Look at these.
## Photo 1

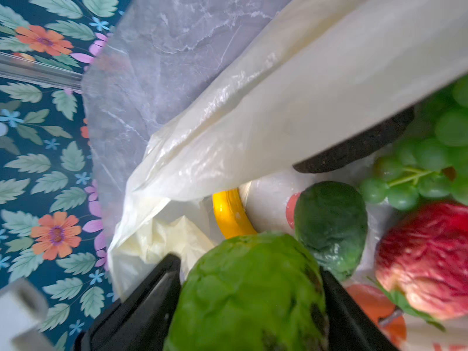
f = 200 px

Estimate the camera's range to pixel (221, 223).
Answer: ~8.5 inches
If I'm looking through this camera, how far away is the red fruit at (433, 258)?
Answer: ~4.2 inches
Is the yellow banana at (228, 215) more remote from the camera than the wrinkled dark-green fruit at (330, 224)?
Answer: Yes
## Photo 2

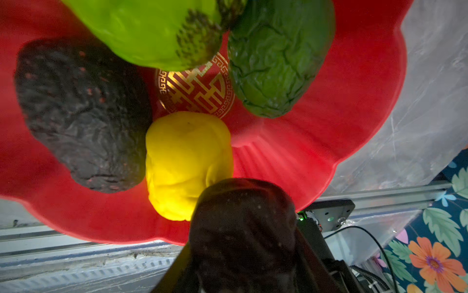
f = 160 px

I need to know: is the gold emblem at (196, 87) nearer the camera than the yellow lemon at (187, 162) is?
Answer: No
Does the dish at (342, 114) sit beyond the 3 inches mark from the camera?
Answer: Yes
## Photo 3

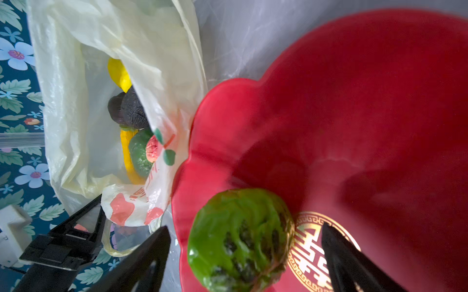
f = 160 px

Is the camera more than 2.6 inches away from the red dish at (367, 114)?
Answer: Yes
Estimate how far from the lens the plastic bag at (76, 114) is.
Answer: ~8.9 inches
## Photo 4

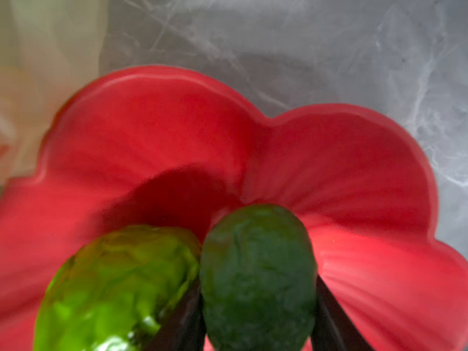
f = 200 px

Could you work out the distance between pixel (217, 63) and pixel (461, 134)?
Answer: ~6.2 inches
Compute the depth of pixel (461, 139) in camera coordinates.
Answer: ~4.3 inches
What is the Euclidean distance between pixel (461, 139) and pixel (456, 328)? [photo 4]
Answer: ~4.0 inches
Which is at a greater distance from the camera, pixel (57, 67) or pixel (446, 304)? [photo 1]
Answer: Pixel (57, 67)
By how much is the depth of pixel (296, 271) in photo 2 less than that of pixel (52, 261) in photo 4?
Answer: 1.8 inches
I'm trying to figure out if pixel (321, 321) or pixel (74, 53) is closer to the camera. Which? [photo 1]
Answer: Pixel (321, 321)
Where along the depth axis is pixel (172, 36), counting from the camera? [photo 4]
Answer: ~4.3 inches
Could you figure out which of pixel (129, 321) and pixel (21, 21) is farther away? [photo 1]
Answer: Pixel (21, 21)
